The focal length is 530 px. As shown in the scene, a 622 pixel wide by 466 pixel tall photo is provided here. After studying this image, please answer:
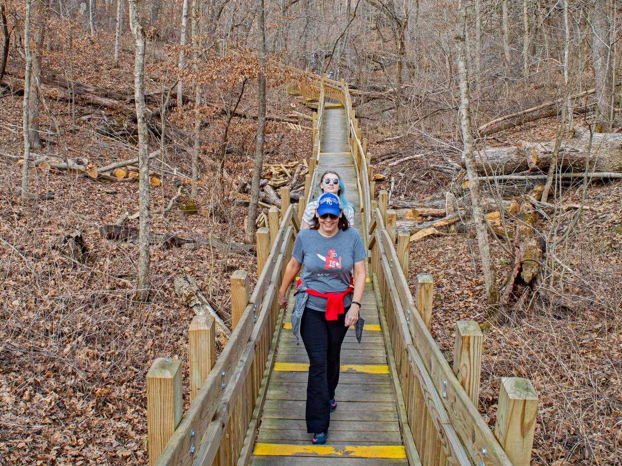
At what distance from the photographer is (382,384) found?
4946mm

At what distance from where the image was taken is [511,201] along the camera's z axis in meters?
11.1

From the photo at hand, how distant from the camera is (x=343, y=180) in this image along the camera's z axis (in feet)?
45.1

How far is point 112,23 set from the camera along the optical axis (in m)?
28.6

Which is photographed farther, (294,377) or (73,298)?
(73,298)

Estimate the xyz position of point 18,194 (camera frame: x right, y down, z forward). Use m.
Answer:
(-5.82, -0.77, 10.78)

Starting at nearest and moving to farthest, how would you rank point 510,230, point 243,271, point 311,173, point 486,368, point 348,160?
point 243,271 < point 486,368 < point 510,230 < point 311,173 < point 348,160

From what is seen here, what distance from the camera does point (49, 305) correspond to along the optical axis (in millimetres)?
7938

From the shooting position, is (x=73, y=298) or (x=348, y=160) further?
(x=348, y=160)

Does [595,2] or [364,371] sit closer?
[364,371]

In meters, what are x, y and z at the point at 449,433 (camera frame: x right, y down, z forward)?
(0.77, 1.11, 2.91)

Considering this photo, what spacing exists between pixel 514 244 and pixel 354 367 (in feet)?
12.0

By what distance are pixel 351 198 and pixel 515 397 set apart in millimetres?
10095

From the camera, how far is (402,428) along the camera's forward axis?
13.8 feet

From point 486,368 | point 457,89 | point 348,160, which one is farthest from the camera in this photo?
point 457,89

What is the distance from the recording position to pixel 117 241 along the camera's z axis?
10.5 m

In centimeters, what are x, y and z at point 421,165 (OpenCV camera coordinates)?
(334, -204, 1578)

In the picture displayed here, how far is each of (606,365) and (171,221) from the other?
956cm

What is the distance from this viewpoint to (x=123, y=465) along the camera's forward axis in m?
5.88

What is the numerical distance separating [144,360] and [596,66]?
10023 mm

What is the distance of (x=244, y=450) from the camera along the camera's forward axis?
149 inches

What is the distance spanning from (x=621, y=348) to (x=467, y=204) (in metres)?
6.26

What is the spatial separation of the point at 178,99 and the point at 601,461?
50.9 ft
